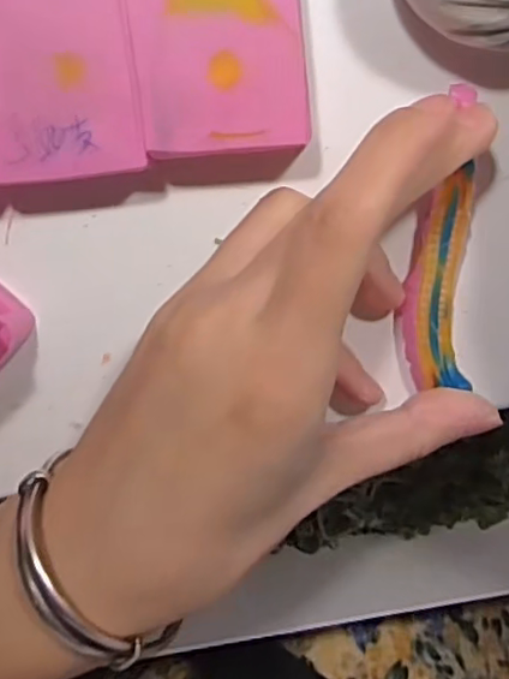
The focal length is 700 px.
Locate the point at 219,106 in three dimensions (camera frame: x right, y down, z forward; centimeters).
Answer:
(-0.9, -6.3, 18.2)

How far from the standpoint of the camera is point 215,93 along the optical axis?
18.0 cm

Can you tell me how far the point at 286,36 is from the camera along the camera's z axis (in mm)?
174

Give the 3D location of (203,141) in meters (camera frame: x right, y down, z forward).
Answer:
(-0.013, -0.054, 0.186)

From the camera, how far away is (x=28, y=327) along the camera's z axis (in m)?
0.219

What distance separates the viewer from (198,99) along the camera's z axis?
0.182 metres

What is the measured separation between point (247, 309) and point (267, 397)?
0.020m

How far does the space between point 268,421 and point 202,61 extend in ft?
0.308

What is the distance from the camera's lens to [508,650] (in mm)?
338

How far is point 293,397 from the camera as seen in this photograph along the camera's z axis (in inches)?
6.19

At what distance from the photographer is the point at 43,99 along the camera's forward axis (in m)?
0.184

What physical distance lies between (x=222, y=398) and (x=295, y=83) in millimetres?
83

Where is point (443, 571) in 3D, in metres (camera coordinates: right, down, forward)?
(0.081, 0.094, 0.308)

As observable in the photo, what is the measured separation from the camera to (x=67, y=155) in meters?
0.189

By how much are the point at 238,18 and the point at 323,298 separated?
0.261ft

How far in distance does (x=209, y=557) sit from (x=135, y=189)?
0.103m

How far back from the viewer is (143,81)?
181mm
